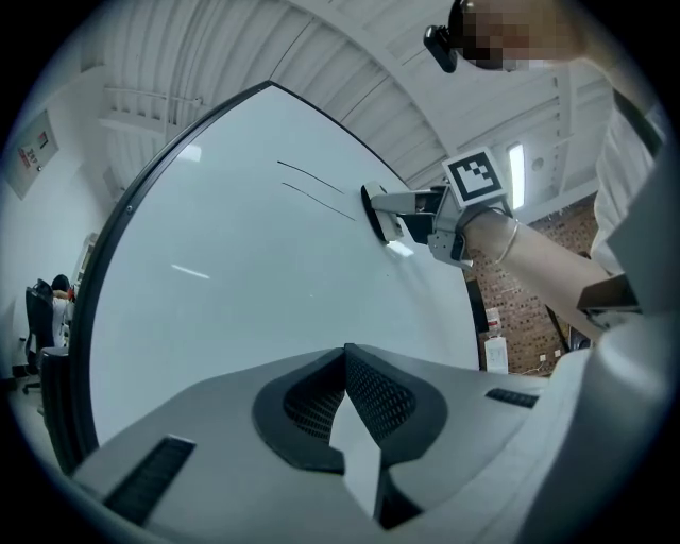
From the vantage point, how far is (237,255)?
109 mm

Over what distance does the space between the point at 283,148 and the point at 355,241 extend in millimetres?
158

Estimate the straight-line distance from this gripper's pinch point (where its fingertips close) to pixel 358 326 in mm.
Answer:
60

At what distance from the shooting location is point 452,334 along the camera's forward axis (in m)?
0.373

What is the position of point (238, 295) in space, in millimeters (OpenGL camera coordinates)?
(-73, -18, -102)

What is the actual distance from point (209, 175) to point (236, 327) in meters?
0.131

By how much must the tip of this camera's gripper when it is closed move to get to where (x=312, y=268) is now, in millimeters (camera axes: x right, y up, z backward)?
(-35, 56, -42)

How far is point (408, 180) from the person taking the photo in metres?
1.486

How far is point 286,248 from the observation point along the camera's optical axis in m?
0.139

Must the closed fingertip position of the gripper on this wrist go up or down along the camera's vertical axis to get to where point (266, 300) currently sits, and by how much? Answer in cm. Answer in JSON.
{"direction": "up", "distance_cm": 3.1}

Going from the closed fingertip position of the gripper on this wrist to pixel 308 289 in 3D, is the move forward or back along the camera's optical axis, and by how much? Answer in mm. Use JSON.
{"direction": "forward", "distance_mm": 33}

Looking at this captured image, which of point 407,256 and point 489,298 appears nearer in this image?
point 407,256

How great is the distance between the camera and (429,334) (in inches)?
11.01

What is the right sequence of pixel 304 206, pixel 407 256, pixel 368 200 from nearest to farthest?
pixel 304 206 < pixel 368 200 < pixel 407 256

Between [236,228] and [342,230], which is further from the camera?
[342,230]

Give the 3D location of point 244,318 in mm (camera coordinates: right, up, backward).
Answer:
(-67, -33, -101)

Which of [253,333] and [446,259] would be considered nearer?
[253,333]

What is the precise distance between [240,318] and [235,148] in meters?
0.171

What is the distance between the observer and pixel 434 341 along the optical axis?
11.13 inches

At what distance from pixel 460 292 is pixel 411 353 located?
0.523 metres

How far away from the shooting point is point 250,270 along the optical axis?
0.371 feet

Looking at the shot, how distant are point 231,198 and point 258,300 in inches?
3.58

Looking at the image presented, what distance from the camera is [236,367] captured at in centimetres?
8.6

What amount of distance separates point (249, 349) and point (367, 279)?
14.9 cm

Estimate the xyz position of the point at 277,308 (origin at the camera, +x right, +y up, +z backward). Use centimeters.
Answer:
(-4.9, -3.0, -11.9)

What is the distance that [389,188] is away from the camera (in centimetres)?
36.7

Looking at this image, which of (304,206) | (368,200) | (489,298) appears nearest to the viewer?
(304,206)
